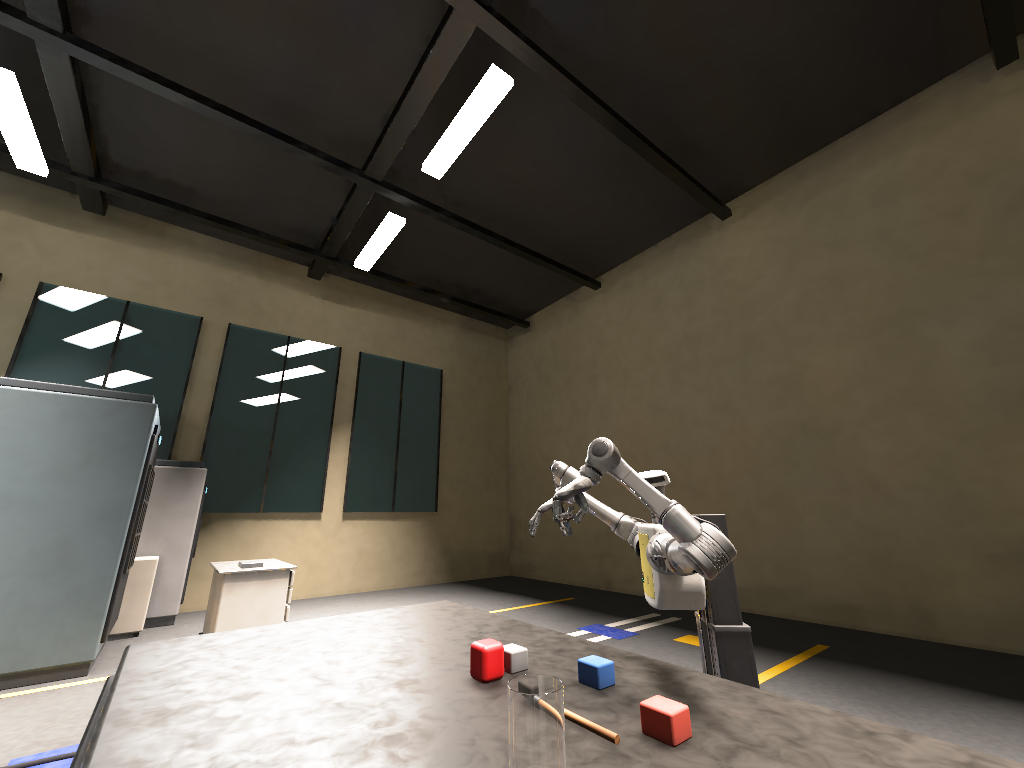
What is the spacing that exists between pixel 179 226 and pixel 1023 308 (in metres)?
11.566

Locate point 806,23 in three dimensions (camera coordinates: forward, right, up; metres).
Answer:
(4.451, 3.111, 3.808)

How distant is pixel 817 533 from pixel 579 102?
5.928 meters

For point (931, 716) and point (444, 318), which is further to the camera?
point (444, 318)

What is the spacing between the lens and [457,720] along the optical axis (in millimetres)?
904

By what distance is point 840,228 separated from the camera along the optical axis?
18.449 feet

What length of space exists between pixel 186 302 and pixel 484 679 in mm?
8452

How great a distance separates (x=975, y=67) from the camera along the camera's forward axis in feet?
15.836

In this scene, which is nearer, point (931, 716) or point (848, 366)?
point (931, 716)

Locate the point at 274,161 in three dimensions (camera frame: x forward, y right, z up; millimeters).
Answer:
(6071, -3422, 3206)

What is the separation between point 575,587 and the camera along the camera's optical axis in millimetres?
7926

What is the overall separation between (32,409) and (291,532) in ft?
13.735

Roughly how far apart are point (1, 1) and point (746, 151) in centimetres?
835.4

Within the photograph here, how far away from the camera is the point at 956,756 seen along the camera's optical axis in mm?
746

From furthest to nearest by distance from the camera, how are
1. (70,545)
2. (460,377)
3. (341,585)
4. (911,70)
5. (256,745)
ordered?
(460,377)
(341,585)
(911,70)
(70,545)
(256,745)

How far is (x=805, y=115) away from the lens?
5.479 metres

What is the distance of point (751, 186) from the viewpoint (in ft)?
21.825

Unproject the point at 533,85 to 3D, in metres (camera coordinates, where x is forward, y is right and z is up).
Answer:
(5.052, 0.258, 3.579)

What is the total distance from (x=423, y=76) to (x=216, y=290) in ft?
17.874

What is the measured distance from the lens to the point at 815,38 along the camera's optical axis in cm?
459.3

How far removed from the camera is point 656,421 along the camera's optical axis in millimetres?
7347

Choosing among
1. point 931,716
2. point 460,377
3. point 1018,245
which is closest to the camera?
point 931,716

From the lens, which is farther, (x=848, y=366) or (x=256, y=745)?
(x=848, y=366)
